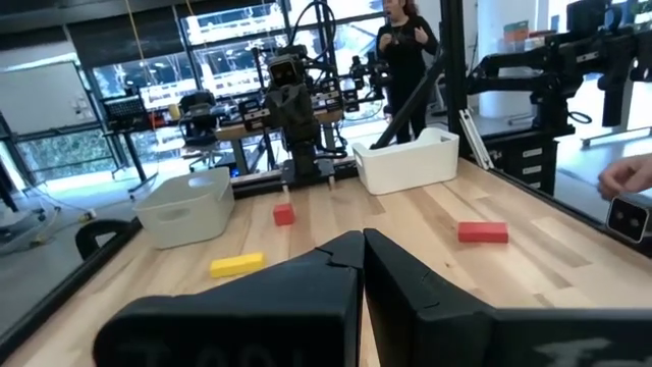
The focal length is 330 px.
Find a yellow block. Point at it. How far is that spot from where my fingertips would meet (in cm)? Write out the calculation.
Where the fingertips would meet: at (360, 244), depth ≈ 11.0 cm
Yellow block: at (242, 264), depth ≈ 45.8 cm
Forward = object depth − fingertip depth = 45.8 − 11.0 = 34.8 cm
Right of the fingertips ≈ -13.0 cm
Down from the fingertips ≈ 8.9 cm
Total distance = √(forward² + right² + down²) = √(34.8² + (-13.0)² + 8.9²) = 38.2 cm
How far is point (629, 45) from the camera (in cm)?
65.0
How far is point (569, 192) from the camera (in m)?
2.33
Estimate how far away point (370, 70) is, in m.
2.04
